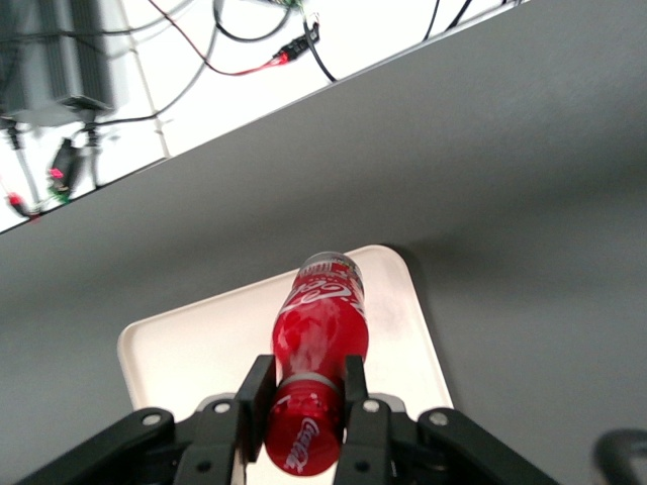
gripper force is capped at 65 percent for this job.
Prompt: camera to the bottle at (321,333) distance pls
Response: 0.155 m

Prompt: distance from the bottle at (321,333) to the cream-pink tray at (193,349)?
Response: 0.333 m

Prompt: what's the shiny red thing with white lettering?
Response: a coca-cola bottle

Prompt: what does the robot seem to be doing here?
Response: picking up or placing a bottle

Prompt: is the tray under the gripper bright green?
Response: no, the tray is a pale cream colour.

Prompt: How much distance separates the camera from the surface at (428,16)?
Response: 0.392 m

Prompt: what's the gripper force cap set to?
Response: it's capped at 65 percent.

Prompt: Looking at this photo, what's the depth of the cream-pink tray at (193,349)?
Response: 0.441 m

